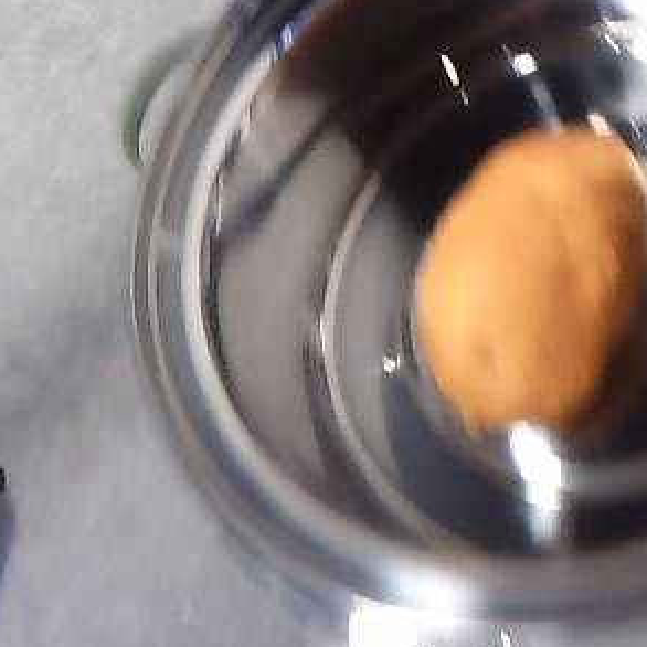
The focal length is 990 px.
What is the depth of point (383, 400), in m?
0.34
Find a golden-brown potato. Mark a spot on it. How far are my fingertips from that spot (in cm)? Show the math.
Where the fingertips would meet: pixel (363, 496), depth ≈ 13.4 cm
Golden-brown potato: pixel (535, 277), depth ≈ 27.7 cm
Forward = object depth - fingertip depth = 27.7 - 13.4 = 14.3 cm
Right of the fingertips ≈ 4.8 cm
Down from the fingertips ≈ -3.3 cm
Straight-line distance = sqrt(forward^2 + right^2 + down^2) = sqrt(14.3^2 + 4.8^2 + (-3.3)^2) = 15.4 cm
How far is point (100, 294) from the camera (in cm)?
47.7
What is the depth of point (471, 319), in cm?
28.3
